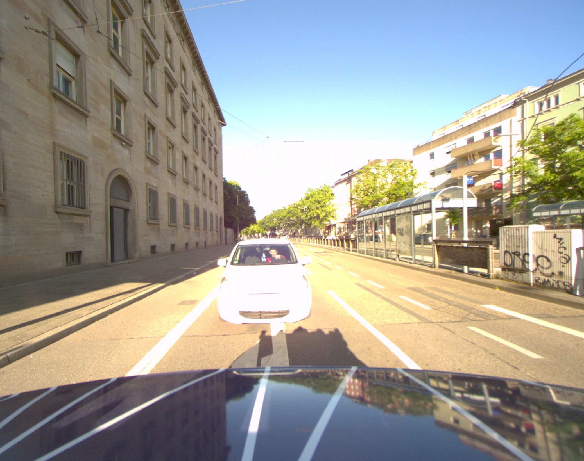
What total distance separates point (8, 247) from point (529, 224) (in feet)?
135

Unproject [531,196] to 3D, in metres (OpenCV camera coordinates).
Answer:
(25.47, -3.64, 30.35)

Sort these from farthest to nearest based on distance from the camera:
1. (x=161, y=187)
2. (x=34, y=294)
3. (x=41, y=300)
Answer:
(x=161, y=187) > (x=34, y=294) > (x=41, y=300)

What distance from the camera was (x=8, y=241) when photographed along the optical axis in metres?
6.49

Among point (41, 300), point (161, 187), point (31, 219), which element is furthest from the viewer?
point (161, 187)

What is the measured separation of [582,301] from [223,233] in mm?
38257

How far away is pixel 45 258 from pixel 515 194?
35223 mm

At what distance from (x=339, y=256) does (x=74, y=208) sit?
14762 millimetres

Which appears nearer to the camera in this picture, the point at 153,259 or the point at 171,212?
the point at 153,259

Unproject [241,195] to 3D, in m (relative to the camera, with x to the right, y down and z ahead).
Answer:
(-12.30, -8.12, 59.47)

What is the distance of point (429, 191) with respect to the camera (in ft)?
140

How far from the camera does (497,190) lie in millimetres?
32502

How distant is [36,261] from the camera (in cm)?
733

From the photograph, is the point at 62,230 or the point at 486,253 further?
the point at 62,230

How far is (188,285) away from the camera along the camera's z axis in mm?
8663

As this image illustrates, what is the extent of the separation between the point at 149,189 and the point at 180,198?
5623 mm

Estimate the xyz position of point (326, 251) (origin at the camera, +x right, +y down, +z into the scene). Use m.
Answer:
(2.87, 1.89, 22.89)

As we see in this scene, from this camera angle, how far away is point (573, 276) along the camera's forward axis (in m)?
5.77

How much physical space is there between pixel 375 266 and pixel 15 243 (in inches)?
529

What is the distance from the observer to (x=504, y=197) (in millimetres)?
32798

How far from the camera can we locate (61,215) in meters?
8.33

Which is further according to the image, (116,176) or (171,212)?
(171,212)

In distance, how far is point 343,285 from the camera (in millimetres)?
8226
